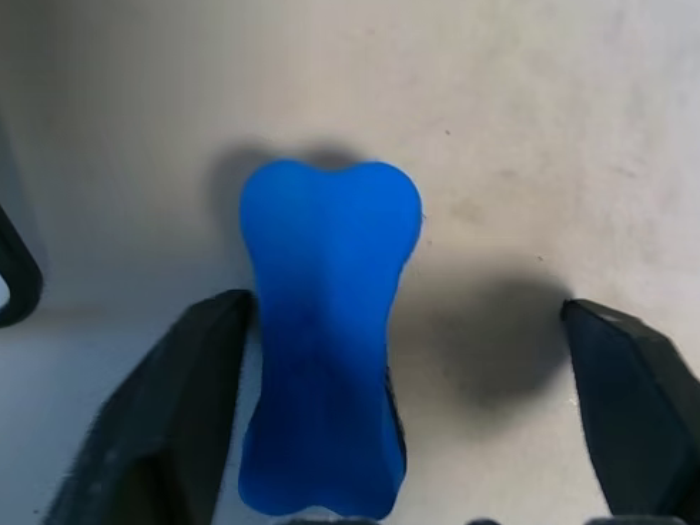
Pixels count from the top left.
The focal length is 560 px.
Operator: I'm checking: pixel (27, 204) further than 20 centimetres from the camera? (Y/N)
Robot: N.
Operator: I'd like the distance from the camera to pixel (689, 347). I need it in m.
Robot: Roughly 0.134 metres.
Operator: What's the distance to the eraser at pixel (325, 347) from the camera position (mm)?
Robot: Roughly 118 millimetres.
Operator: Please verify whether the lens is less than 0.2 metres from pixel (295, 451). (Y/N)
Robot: Y.
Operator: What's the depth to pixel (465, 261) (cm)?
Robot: 13.3 centimetres.
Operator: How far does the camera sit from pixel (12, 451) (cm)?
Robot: The camera is 13.7 centimetres from pixel (12, 451).
